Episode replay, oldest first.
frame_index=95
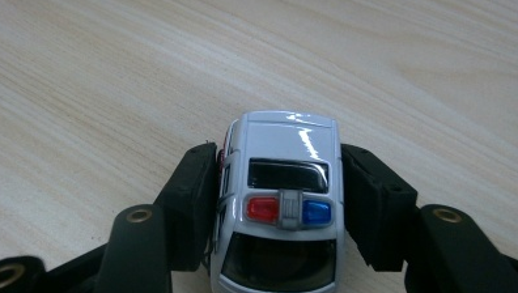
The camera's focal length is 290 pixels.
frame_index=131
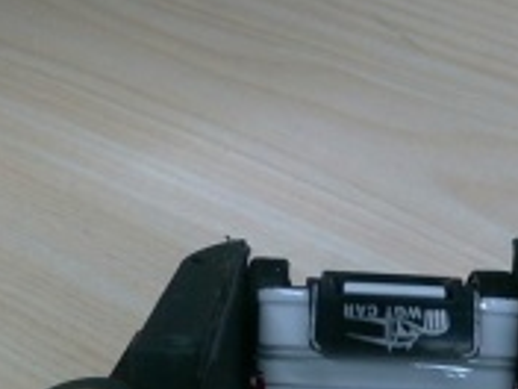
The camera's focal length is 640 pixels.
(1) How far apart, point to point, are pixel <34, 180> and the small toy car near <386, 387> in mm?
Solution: 149 millimeters
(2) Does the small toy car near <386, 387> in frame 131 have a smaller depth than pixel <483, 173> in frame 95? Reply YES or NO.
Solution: YES
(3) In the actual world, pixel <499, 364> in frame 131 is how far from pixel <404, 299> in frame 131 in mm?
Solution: 16 millimeters
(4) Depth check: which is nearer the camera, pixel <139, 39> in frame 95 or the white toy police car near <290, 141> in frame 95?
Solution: the white toy police car near <290, 141> in frame 95
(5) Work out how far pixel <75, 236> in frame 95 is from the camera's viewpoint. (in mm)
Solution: 102 millimeters
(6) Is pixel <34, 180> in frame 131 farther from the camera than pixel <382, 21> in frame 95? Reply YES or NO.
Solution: YES
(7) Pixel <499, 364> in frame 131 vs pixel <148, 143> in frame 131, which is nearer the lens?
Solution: pixel <499, 364> in frame 131
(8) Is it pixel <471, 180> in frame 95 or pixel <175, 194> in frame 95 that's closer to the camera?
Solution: pixel <175, 194> in frame 95
